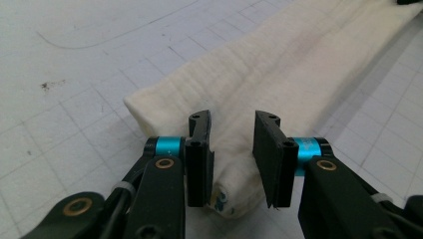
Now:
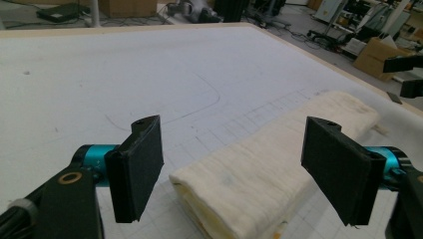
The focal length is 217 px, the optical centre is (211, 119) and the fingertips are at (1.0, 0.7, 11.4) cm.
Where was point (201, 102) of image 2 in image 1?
[176, 2]
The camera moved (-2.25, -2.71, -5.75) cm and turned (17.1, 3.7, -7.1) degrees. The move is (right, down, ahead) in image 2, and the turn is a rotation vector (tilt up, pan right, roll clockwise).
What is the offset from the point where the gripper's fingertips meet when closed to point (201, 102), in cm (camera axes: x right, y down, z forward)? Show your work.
Same point in image 1: (176, 2)
Lens distortion: small
With the camera's turn undone = (176, 2) rotated by (-17.1, -3.7, 7.1) degrees = (176, 71)
Shift in y = 71 - 102 = -31 px
Pixels from centre = 71 - 119 = -48 px
Depth = (focal length × move down - pixels from centre × move ahead) / shift = (217 × (-2.71) - (-48) × (-5.75)) / (-31) = (-588.07 - 276) / (-31) = -864.07 / (-31) = 27.9 cm
Right of the camera ≈ -1.4 cm
Down from the camera ≈ -2.3 cm
From the fingertips = (right, down, depth) - fingertips = (-1.4, -2.3, 27.9) - (1.0, 0.7, 11.4) = (-2.4, -3.0, 16.5) cm
Between the fingers? no
